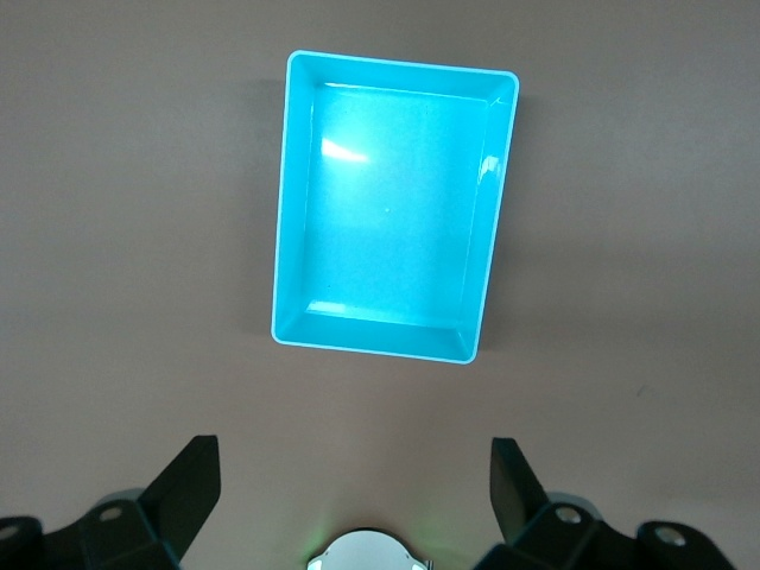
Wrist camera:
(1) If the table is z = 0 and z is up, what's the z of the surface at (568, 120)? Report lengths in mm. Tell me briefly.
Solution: It's 0 mm up.
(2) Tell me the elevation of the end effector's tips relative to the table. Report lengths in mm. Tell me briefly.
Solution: The drop is 467 mm.
